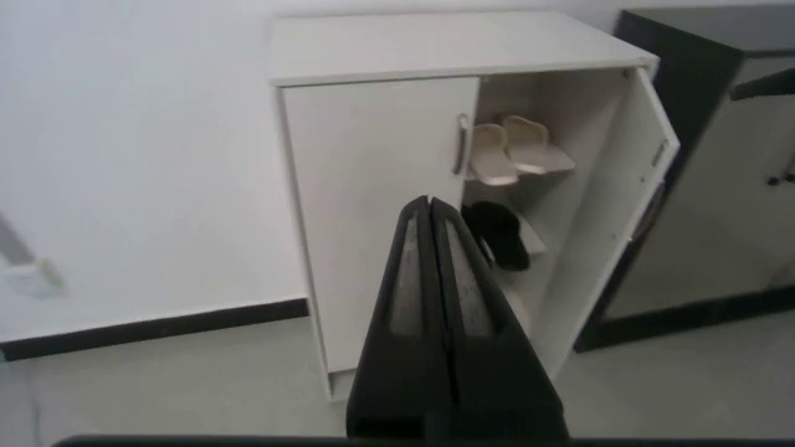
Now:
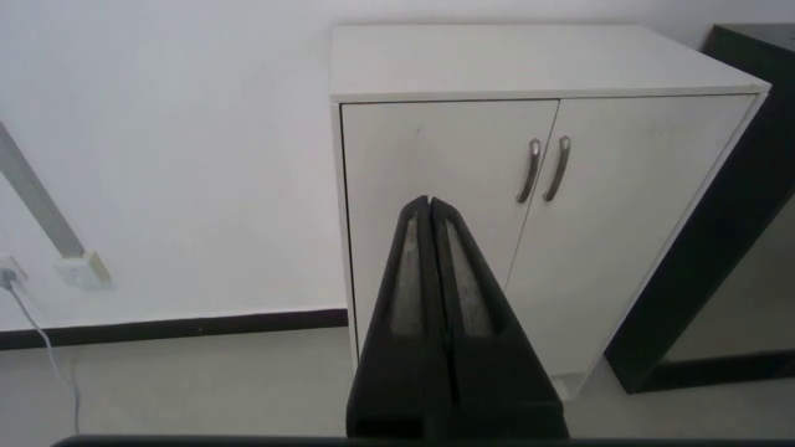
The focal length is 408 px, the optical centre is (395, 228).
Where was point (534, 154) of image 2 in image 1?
[463, 128]
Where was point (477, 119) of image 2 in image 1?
[406, 97]
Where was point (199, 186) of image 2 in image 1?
[152, 184]
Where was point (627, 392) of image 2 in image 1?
[576, 352]
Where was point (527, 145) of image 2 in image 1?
[455, 120]
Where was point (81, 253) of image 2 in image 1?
[31, 260]
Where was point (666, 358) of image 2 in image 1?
[607, 315]
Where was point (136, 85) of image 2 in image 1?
[78, 84]
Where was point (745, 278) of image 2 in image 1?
[663, 234]
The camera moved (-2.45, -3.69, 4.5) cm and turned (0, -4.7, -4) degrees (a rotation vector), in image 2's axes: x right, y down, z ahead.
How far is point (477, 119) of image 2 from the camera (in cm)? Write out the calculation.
In image 1: (406, 97)
Lens distortion: small
Without the rotation = (406, 97) rotated by (0, 4.7, 4) degrees = (449, 98)
Disparity in x = 449 - 477 = -28 px
Pixels from centre = 449 - 395 = 54 px
Depth = (focal length * move right - pixels from centre * move ahead) / disparity = (408 * (-2.45) - 54 * 4.5) / (-28) = (-999.6 - 243) / (-28) = -1242.6 / (-28) = 44.4 cm
